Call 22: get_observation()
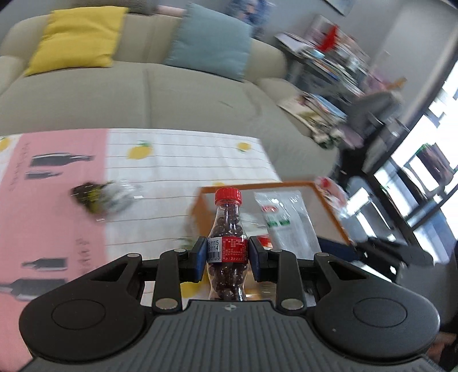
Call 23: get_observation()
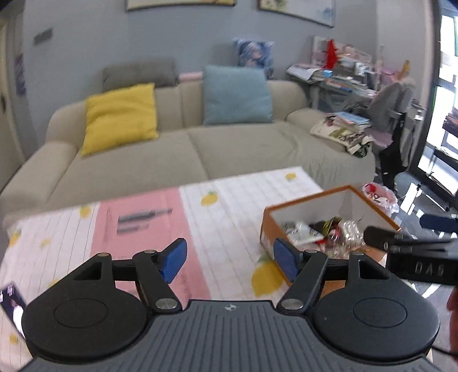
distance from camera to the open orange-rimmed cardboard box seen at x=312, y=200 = 51.7 centimeters.
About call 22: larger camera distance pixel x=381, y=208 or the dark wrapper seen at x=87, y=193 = Pixel x=381, y=208.
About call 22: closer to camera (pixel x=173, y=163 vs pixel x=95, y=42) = Pixel x=173, y=163.
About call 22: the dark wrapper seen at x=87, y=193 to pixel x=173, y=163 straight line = 23.5 centimeters.
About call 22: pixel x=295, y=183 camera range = 45.6 centimeters.
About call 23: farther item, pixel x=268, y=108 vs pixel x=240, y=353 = Pixel x=268, y=108.
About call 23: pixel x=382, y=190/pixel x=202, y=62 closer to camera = Pixel x=382, y=190.
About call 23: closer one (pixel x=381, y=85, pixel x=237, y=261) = Pixel x=237, y=261.
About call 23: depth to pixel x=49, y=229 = 52.8 centimeters.
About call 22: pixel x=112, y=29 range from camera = 68.3 centimeters.
